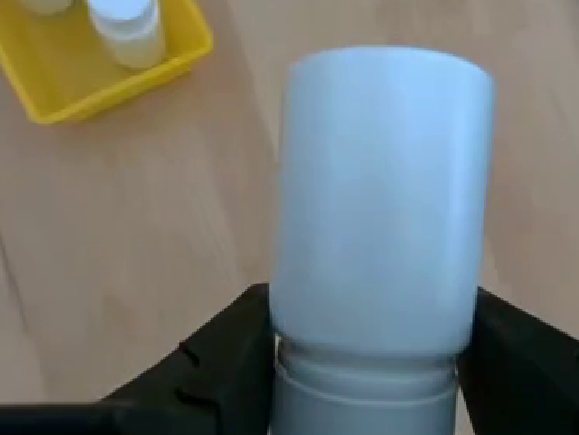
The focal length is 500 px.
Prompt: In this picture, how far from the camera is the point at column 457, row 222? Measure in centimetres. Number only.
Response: 8.2

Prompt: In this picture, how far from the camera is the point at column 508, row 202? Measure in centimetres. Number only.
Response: 37.8

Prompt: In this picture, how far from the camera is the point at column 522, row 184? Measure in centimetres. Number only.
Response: 38.1

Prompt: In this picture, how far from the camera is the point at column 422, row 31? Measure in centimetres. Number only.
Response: 37.9

